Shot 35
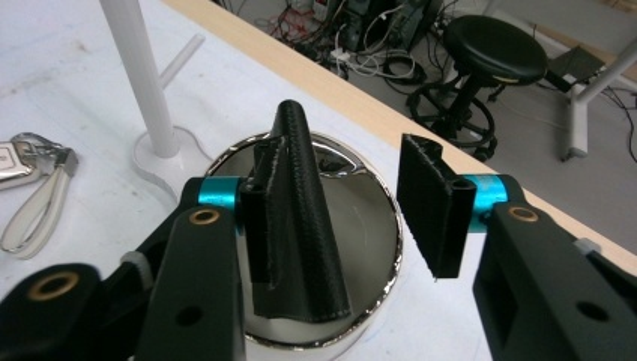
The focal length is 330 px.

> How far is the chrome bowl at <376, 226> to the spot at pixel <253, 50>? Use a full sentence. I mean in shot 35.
distance from the chrome bowl at <376, 226> to the spot at pixel <253, 50> is roughly 0.334 meters
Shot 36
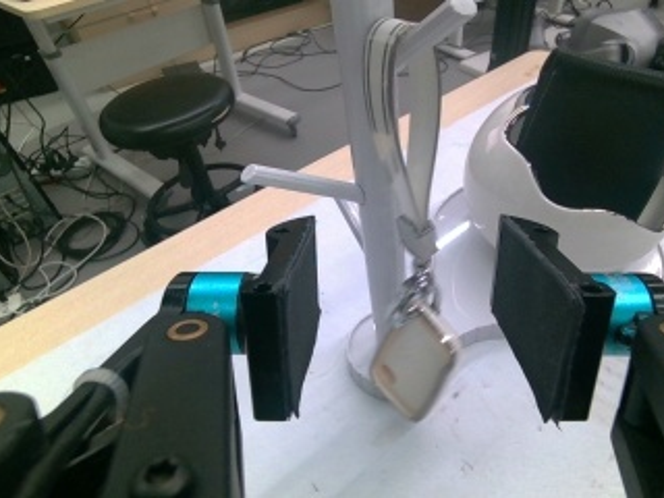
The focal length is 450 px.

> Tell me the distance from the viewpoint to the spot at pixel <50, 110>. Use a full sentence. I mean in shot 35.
Seen from the camera, the spot at pixel <50, 110> lies at a depth of 0.313 meters.
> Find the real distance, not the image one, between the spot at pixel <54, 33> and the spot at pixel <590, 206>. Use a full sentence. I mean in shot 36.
From the spot at pixel <54, 33> to the spot at pixel <590, 206> it is 1.636 meters.
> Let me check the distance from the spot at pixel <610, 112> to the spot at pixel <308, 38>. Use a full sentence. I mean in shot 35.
The 3D distance between the spot at pixel <610, 112> and the spot at pixel <308, 38> comes to 1.516 meters.
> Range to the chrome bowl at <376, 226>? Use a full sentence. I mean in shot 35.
Measured from the camera, the chrome bowl at <376, 226> is 0.196 meters away.
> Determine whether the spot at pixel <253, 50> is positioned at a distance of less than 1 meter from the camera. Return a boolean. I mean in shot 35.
True
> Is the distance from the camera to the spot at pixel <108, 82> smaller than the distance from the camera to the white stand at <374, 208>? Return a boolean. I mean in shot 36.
False
